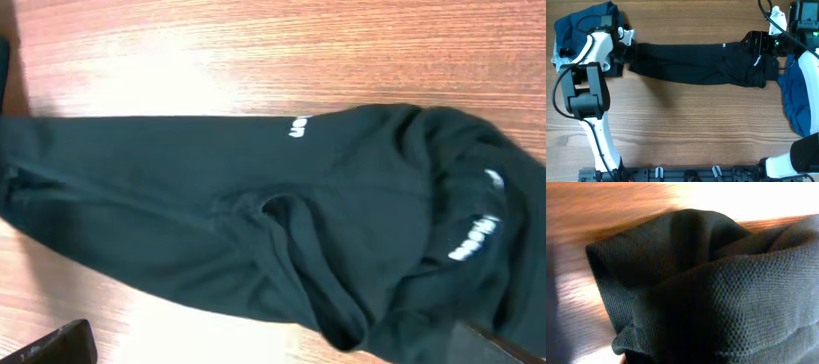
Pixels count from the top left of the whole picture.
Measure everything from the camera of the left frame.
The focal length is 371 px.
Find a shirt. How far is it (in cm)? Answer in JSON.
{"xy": [261, 230], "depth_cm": 32.1}
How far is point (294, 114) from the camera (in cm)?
33.3
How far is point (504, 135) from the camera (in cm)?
27.2
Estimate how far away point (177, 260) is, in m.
0.358
